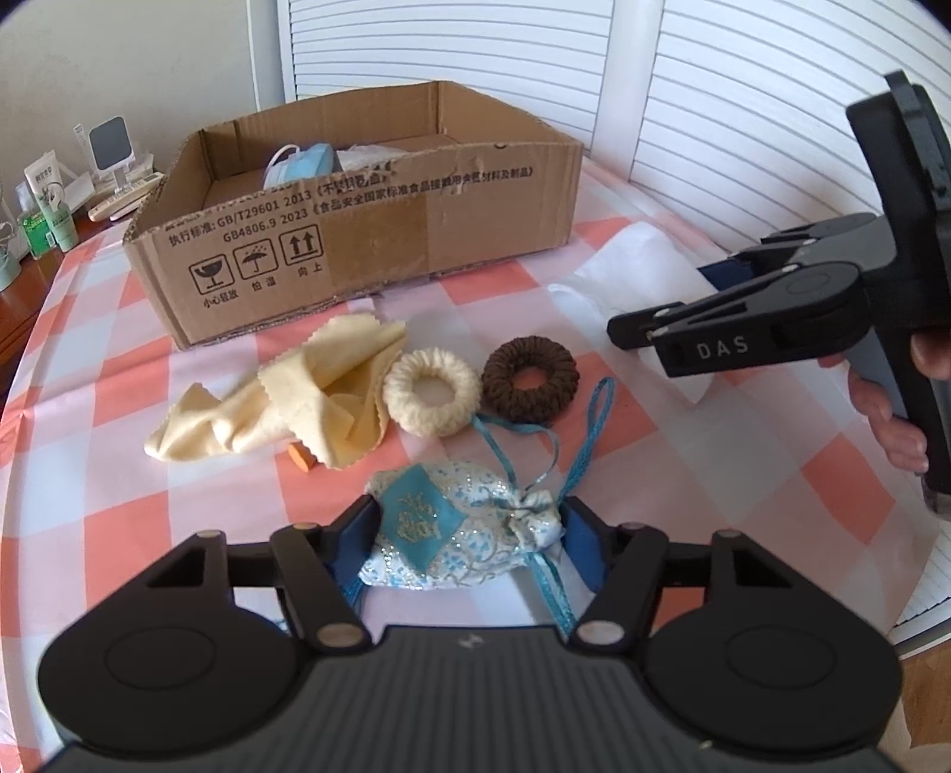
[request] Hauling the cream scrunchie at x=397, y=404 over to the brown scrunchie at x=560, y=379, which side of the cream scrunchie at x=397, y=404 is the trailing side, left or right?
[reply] Left.
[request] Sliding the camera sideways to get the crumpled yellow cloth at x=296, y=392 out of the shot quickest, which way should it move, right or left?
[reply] Right.
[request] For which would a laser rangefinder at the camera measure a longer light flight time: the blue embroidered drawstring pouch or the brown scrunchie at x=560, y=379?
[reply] The brown scrunchie.
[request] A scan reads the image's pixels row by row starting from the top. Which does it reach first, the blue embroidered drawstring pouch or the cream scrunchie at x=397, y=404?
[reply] The cream scrunchie.
